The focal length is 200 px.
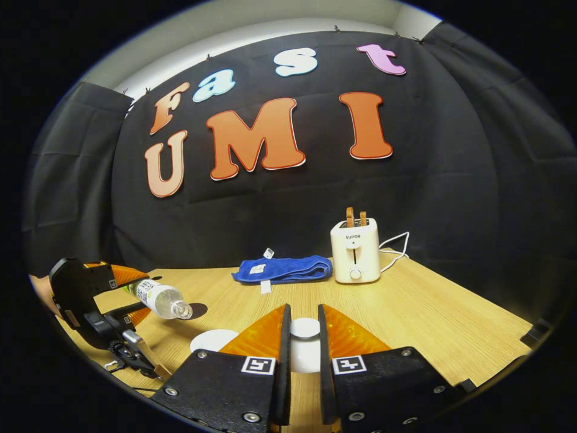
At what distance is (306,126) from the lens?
1.866 ft

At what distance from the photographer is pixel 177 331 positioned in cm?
26.6

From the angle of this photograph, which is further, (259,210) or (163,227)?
(163,227)

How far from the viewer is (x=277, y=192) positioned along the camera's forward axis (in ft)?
2.026

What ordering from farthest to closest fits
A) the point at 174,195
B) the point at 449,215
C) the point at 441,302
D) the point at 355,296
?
the point at 174,195 > the point at 449,215 > the point at 355,296 > the point at 441,302

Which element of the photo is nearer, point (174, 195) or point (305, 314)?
point (305, 314)

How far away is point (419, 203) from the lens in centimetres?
52.8

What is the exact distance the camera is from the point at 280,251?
65.6 cm

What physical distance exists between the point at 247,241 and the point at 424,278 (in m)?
0.562

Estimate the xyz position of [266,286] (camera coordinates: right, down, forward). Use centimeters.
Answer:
(-6.0, 20.9, 47.4)

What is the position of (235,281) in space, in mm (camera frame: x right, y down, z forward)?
(-161, 221, 535)

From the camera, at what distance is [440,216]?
0.503 m

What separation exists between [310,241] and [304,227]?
5.7 cm

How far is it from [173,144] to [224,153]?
29.7cm

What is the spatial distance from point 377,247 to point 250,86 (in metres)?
0.800

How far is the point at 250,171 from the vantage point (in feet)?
2.031

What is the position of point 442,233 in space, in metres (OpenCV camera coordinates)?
(0.527, 0.061, 0.505)

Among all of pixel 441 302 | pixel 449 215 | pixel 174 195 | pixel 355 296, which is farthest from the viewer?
pixel 174 195

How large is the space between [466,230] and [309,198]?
0.598 meters

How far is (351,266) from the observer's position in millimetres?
397

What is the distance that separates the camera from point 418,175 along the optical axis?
51.4 cm

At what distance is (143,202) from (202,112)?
543 millimetres

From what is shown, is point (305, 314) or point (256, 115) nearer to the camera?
point (305, 314)
